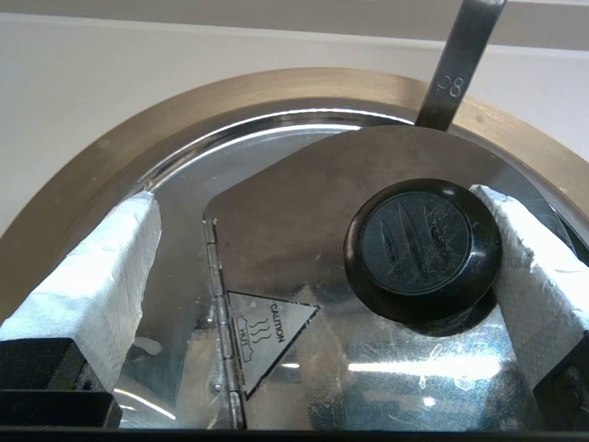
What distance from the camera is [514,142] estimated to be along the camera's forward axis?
198mm

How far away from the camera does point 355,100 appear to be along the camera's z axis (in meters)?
0.206

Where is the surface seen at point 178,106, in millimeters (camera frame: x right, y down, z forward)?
(-60, -59, 204)

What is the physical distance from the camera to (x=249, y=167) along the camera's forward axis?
0.597 ft

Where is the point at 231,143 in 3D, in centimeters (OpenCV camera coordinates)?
(-3.0, -3.7, 19.2)

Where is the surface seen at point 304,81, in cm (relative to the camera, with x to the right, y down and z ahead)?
(0.5, -7.4, 21.2)

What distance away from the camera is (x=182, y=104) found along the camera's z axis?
20.5 cm

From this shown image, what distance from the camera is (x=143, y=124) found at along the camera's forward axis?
19.7cm

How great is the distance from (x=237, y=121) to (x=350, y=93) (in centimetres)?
6.1

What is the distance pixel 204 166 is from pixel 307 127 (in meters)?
0.055

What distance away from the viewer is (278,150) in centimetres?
19.1

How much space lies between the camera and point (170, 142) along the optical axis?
0.188m

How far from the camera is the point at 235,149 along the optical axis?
18.9cm

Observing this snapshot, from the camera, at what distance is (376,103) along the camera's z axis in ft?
0.676
